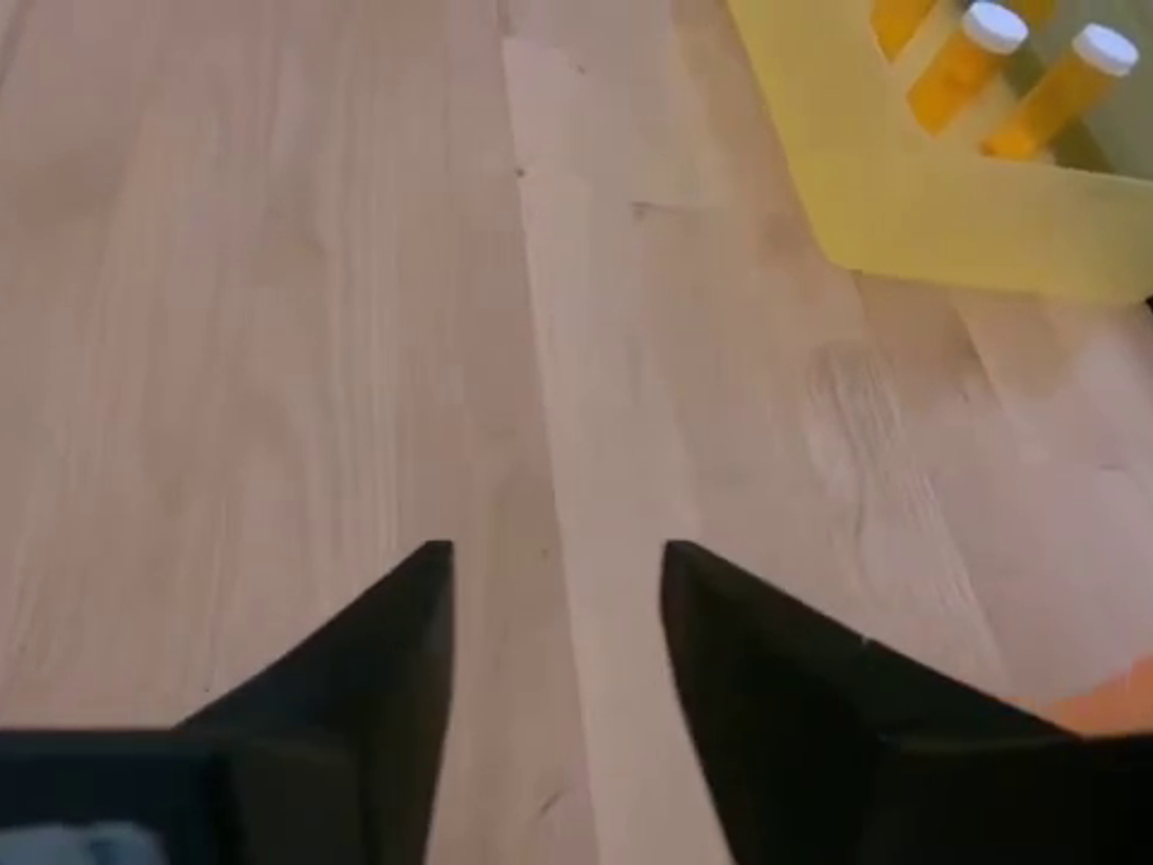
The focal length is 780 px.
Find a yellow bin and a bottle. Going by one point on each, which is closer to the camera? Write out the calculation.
Yellow bin: at (928, 212), depth ≈ 29.0 cm
Bottle: at (988, 37), depth ≈ 32.5 cm
Compare the depths: 29.0 < 32.5
Closer: yellow bin
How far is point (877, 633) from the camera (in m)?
0.236
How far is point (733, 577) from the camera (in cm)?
9.2
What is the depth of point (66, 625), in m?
0.187
